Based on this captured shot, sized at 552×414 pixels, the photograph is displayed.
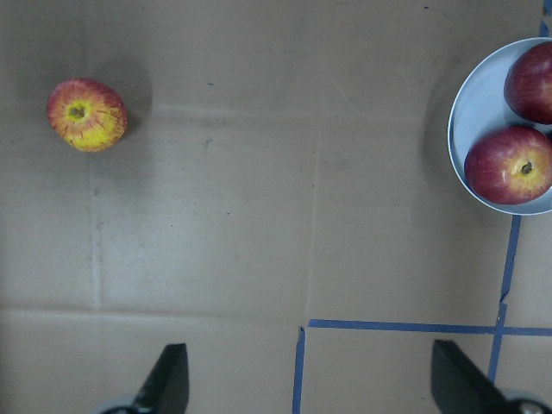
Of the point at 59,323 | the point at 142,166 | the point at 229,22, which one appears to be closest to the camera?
the point at 229,22

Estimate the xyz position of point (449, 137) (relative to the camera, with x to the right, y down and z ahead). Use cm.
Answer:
(18.4, -7.5, 42.5)

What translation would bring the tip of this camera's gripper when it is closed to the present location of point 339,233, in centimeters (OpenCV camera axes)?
(5.9, -2.9, 29.8)

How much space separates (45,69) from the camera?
0.426 metres

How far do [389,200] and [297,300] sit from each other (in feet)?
0.518

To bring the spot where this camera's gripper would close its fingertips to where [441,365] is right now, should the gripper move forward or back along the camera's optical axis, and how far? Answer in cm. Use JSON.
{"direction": "back", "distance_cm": 2.4}

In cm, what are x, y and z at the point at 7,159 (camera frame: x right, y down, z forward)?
(-30.0, -5.4, 44.3)

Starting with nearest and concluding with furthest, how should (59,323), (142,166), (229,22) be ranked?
(229,22)
(142,166)
(59,323)

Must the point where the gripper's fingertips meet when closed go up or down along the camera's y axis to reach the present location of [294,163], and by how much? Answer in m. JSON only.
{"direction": "up", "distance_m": 0.108}

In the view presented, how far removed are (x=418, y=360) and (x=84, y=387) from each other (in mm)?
412

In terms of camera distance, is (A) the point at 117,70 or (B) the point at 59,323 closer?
(A) the point at 117,70

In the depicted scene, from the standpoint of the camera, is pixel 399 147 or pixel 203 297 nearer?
pixel 399 147

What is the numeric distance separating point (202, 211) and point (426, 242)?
259mm

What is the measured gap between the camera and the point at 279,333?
1.576 ft

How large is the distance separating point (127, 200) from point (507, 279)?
45.0 centimetres

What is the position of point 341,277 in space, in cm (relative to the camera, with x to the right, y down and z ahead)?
(7.5, 8.1, 46.8)

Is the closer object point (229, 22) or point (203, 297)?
point (229, 22)

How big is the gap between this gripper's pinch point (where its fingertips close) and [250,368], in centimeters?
35.9

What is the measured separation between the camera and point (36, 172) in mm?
445

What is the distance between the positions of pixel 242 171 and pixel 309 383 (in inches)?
10.73

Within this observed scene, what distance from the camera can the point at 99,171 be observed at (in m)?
0.445

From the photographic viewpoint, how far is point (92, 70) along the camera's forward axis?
1.398 ft

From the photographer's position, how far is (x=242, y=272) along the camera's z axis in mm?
467

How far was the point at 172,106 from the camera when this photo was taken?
1.421ft

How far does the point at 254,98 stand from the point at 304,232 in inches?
6.22

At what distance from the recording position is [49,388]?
49.2 centimetres

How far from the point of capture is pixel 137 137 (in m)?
0.439
